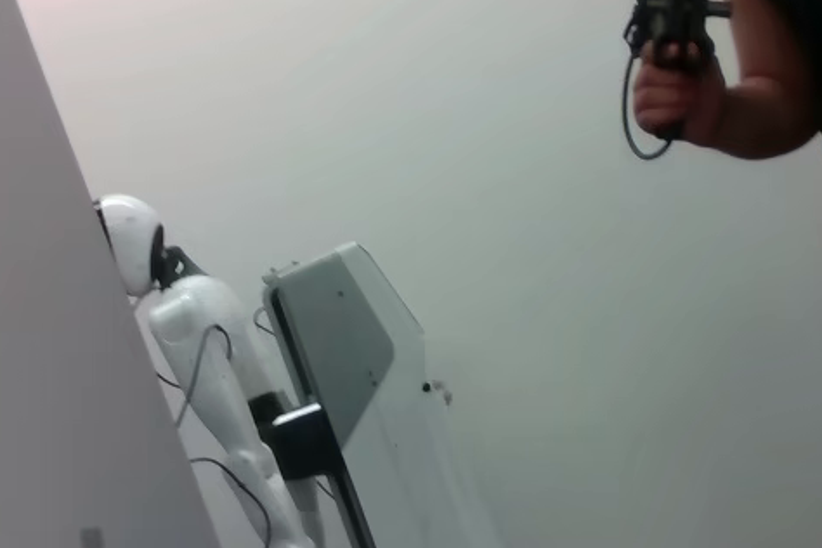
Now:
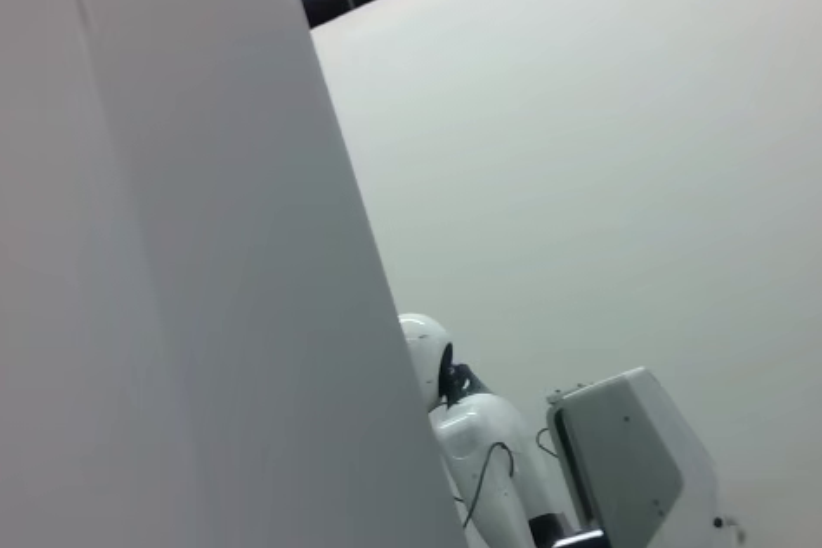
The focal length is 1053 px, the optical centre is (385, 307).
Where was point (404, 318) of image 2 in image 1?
[110, 200]
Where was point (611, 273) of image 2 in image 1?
[323, 148]
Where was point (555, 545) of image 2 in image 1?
[275, 422]
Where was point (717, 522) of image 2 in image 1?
[425, 387]
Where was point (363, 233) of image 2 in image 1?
[44, 107]
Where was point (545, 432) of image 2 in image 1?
[262, 311]
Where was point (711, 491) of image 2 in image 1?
[420, 358]
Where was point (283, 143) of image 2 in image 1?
out of view
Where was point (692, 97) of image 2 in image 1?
out of view
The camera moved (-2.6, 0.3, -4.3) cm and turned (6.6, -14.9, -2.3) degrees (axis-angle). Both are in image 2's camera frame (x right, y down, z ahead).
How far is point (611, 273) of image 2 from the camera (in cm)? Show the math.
In image 1: (323, 148)
Lens distortion: small
Without the rotation = (323, 148) rotated by (-6.6, 14.9, 2.3) degrees = (603, 272)
Shift in x = 603 - 611 = -8 px, too small to triangulate
Estimated depth: about 271.4 cm
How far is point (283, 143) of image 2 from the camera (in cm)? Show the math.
In image 1: out of view, so can't triangulate
Estimated depth: about 119.7 cm
